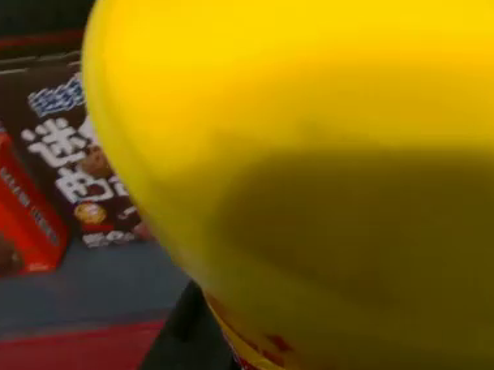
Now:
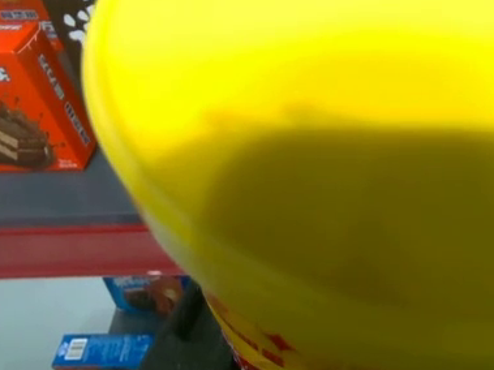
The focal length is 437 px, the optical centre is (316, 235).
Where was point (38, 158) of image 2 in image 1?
[6, 264]
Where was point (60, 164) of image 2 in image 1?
[30, 268]
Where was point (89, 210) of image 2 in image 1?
[60, 314]
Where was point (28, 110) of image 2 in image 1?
out of view
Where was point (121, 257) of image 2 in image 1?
[96, 360]
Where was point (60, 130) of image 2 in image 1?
[27, 237]
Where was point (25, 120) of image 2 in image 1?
out of view
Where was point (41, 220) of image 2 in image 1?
[11, 331]
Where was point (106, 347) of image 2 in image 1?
out of view
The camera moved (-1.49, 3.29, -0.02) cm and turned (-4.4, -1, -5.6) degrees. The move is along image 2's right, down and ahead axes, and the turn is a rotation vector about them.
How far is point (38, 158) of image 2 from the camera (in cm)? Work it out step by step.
In image 1: (6, 264)
Lens distortion: small
With the camera's turn undone = (6, 264) rotated by (4.4, 1, 5.6) degrees = (17, 201)
Parallax in y = 201 − 158 = 43 px
Pixels from centre = 201 − 235 = -34 px
Depth = (focal length × move down − pixels from centre × move ahead) / parallax = (437 × 3.29 − (-34) × (-0.02)) / 43 = (1437.73 − 0.68) / 43 = 1437.05 / 43 = 33.4 cm
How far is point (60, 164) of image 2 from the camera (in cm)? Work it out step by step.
In image 1: (30, 268)
Lens distortion: small
With the camera's turn undone = (30, 268) rotated by (4.4, 1, 5.6) degrees = (41, 207)
Parallax in y = 207 − 164 = 43 px
Pixels from centre = 207 − 235 = -28 px
Depth = (focal length × move down − pixels from centre × move ahead) / parallax = (437 × 3.29 − (-28) × (-0.02)) / 43 = (1437.73 − 0.56) / 43 = 1437.17 / 43 = 33.4 cm
